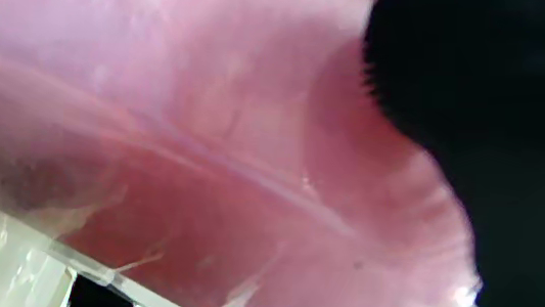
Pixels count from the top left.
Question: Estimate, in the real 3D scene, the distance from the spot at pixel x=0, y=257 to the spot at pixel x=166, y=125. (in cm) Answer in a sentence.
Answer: The distance is about 21.0 centimeters.

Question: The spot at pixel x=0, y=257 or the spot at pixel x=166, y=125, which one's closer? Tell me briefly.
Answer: The spot at pixel x=166, y=125.

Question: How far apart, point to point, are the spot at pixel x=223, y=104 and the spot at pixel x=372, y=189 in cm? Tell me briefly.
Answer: roughly 2.3 centimeters

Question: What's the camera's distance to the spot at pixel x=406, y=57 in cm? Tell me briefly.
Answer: Close to 7.5 centimeters.

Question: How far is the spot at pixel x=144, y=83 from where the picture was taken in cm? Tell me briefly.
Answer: Close to 7.7 centimeters.

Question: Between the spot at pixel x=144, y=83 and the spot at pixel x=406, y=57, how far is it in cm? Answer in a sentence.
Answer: My estimate is 3.2 centimeters.

